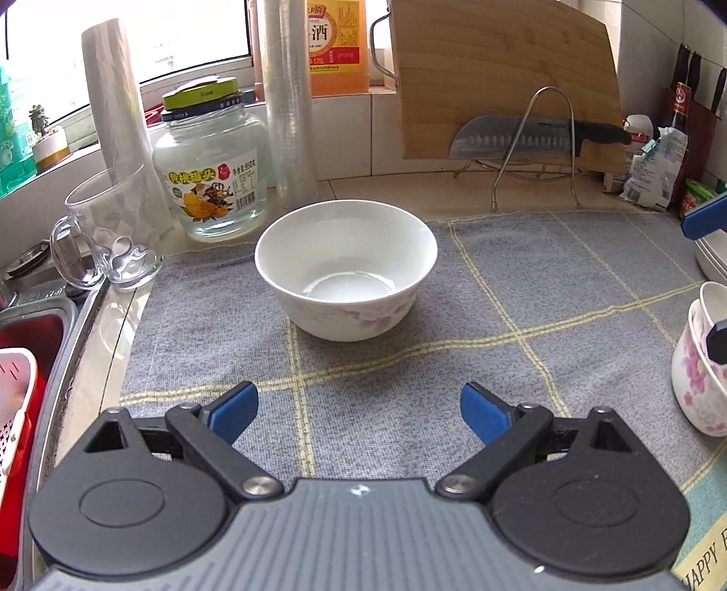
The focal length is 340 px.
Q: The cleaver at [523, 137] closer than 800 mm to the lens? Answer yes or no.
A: Yes
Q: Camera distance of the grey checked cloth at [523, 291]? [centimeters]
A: 24.3
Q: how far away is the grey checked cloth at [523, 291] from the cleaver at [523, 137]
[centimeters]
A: 19.1
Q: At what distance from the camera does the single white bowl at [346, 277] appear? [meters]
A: 0.250
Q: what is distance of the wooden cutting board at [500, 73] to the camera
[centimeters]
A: 28.2
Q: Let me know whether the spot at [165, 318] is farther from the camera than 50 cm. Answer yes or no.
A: No
